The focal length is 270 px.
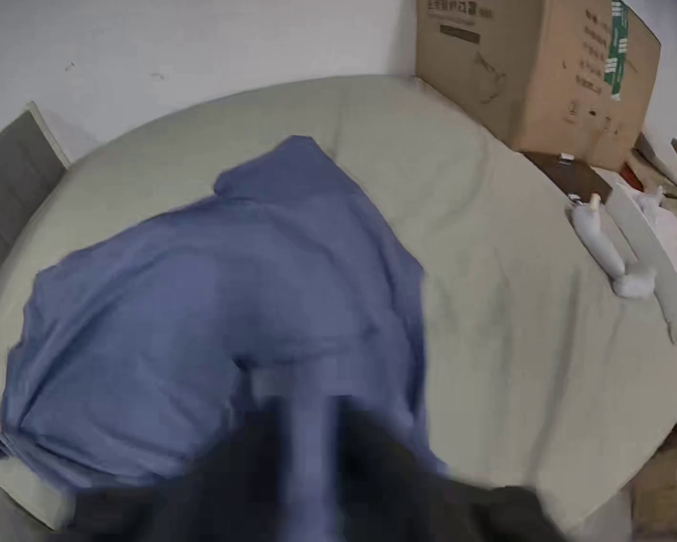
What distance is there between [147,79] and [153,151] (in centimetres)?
42.2

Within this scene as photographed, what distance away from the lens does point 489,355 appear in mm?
234

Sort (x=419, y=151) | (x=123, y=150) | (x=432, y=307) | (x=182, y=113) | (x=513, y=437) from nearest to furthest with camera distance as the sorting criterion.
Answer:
(x=513, y=437) → (x=432, y=307) → (x=419, y=151) → (x=123, y=150) → (x=182, y=113)

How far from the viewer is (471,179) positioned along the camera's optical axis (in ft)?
1.32

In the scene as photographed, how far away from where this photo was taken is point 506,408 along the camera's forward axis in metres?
0.20

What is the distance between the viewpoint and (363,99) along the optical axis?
24.92 inches

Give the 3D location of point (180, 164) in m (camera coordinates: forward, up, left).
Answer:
(0.485, 0.233, 0.327)

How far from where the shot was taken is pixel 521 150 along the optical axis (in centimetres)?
48.6

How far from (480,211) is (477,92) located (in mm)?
442

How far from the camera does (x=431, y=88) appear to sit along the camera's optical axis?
723mm

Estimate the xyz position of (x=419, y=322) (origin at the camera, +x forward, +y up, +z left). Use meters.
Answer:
(0.251, -0.049, -0.078)

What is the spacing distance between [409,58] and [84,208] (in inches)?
44.67

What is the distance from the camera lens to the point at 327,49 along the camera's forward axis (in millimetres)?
741

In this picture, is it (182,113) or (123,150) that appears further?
(182,113)

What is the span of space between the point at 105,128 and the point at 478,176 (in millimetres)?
1263

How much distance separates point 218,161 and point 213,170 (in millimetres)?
32

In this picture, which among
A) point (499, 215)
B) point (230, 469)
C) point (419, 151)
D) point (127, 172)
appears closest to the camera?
point (230, 469)

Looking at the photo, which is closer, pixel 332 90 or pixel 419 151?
pixel 419 151

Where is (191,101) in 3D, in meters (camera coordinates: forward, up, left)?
(0.774, 0.634, 0.511)

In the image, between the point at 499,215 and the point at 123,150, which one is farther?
the point at 123,150

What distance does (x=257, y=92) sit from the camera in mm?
756

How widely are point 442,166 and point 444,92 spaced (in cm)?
49.0

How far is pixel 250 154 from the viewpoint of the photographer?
470 mm
